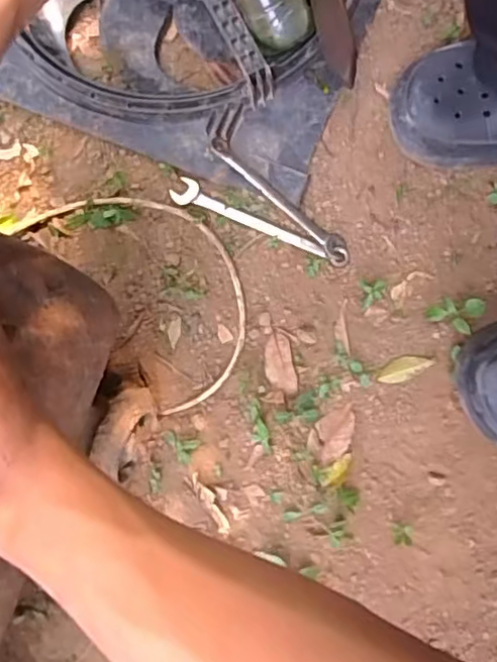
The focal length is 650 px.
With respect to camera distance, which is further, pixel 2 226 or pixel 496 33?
pixel 2 226

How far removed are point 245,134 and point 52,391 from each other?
337 millimetres

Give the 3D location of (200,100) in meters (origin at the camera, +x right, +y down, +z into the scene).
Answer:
(-0.046, -0.227, 0.598)

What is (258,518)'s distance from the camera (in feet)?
2.06

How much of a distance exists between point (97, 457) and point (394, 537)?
271 mm

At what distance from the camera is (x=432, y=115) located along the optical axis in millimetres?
563

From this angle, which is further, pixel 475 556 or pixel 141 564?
pixel 475 556

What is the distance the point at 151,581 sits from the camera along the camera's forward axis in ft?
0.85

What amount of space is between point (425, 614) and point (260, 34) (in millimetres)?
544

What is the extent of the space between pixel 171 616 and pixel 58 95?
1.754 feet

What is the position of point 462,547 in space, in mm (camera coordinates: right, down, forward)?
(193, 187, 620)

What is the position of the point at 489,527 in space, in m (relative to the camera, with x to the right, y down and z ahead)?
(0.219, 0.170, 0.619)

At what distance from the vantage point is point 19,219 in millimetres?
648

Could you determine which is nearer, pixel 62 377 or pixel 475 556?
pixel 62 377

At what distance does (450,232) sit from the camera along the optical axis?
2.040 ft

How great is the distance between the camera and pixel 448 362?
0.61 metres

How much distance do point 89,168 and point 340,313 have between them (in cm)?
29.6

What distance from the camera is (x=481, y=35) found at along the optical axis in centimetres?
49.2

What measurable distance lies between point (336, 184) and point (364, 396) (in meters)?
0.21

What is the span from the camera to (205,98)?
596 mm

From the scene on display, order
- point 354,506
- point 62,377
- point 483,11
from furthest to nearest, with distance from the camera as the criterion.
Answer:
point 354,506, point 483,11, point 62,377

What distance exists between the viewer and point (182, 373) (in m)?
0.64

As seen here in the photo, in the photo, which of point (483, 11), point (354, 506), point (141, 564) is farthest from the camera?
point (354, 506)
